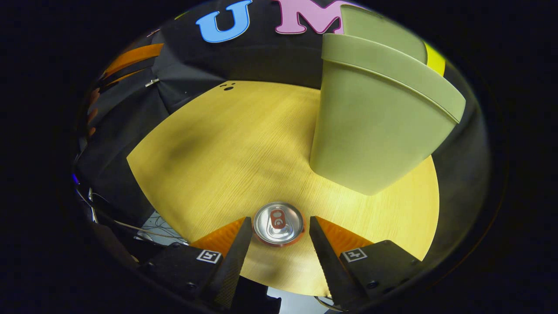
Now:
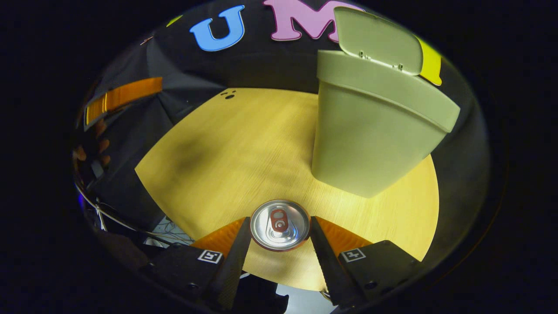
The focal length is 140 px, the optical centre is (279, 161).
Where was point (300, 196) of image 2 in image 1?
[297, 192]
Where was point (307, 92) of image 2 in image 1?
[307, 86]
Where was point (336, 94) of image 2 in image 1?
[343, 74]
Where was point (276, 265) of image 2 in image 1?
[267, 268]
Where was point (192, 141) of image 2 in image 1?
[186, 130]
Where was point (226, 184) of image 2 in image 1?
[216, 175]
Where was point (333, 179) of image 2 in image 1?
[333, 173]
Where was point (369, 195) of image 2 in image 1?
[370, 193]
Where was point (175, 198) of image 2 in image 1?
[163, 187]
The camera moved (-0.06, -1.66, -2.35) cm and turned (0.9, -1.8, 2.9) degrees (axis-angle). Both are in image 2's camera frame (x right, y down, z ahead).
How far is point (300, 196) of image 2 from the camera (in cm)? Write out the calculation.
Same point in image 1: (297, 192)
Lens distortion: too large to triangulate
Depth by eye: about 26.5 cm
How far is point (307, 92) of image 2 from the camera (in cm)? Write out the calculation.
Same point in image 1: (307, 86)
Lens distortion: too large to triangulate
Depth by eye: about 57.1 cm
